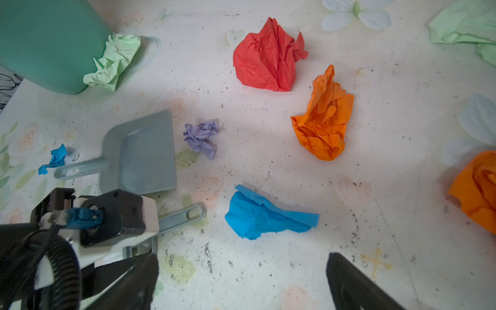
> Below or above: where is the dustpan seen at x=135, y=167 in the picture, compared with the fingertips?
above
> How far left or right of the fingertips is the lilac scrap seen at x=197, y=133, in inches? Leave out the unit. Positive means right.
-2.4
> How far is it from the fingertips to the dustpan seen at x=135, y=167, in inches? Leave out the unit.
10.3
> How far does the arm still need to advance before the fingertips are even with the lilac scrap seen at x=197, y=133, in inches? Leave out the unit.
6.7
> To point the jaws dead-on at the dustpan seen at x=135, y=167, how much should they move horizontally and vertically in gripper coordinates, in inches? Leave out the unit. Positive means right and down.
[-6.8, 1.7]
